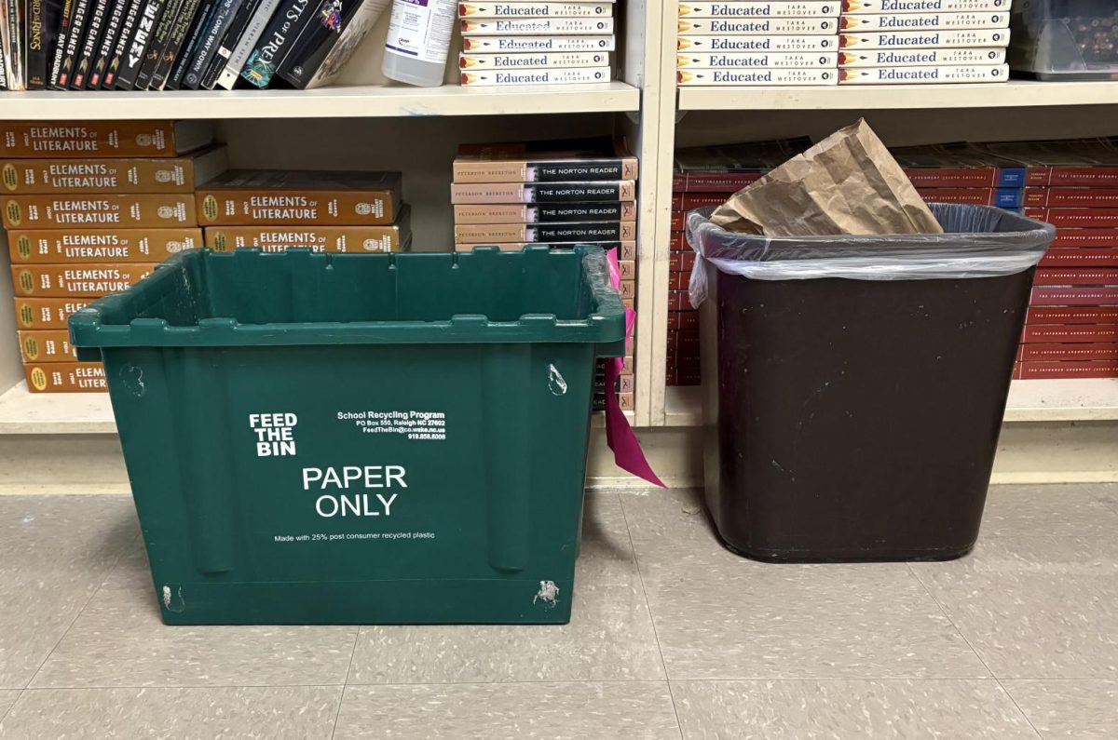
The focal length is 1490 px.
- Grasp planning: width of the green recycling bin near column 357, row 429? Tell me briefly.
- About 1.5 feet across.
- Length of the white book cover near column 928, row 39 (longest side)? Tell me briefly.
- 0.6 feet.
- If you measured straight from the green recycling bin near column 357, row 429 to the brown paper bag near column 831, row 194 with a ruler, what would you get? Tell me briefly.
- Close to 1.8 feet.
